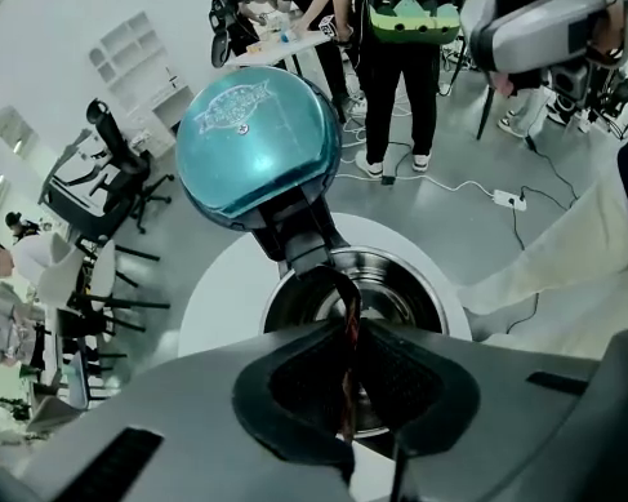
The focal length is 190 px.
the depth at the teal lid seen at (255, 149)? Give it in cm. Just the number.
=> 13.7
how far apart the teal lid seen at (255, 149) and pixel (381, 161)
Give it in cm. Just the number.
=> 109.6
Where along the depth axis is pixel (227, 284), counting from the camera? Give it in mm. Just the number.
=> 379
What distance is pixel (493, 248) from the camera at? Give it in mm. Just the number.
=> 721
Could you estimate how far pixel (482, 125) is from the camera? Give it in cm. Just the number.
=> 84.7
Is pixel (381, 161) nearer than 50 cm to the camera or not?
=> No.
